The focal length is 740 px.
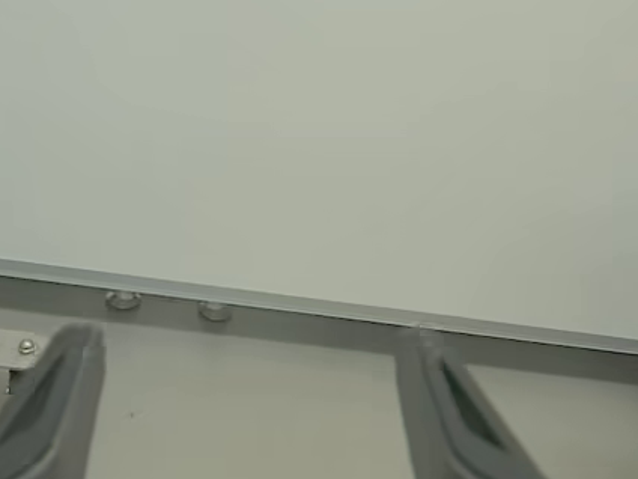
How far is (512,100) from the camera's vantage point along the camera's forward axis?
686 mm

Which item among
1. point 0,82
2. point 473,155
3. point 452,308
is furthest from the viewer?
point 452,308

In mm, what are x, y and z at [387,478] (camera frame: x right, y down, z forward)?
(67, 231, 701)

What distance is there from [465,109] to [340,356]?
12.20 inches

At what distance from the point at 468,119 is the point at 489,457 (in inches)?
24.91

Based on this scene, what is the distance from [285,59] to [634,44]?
11.71 inches

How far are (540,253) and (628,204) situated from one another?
0.092 metres

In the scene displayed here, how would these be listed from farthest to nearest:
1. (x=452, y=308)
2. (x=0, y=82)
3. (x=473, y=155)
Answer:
(x=452, y=308) > (x=473, y=155) > (x=0, y=82)

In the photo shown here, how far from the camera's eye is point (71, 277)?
0.734 metres

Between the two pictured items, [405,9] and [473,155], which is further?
[473,155]

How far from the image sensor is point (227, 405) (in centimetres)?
73.1

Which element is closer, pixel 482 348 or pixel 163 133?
pixel 163 133

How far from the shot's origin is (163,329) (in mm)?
809

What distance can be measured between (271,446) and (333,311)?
6.54 inches

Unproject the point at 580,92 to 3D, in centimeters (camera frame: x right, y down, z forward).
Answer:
(22.8, -12.8, 69.1)

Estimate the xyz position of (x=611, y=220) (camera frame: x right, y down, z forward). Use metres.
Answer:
(0.287, -0.017, 0.767)

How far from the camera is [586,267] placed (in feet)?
2.609

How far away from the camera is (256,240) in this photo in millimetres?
734

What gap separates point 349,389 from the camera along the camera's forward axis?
0.794 m

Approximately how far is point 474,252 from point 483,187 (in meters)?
0.074

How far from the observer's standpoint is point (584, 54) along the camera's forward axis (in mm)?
671

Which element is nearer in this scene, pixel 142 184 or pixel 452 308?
pixel 142 184

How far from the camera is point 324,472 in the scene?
2.260ft
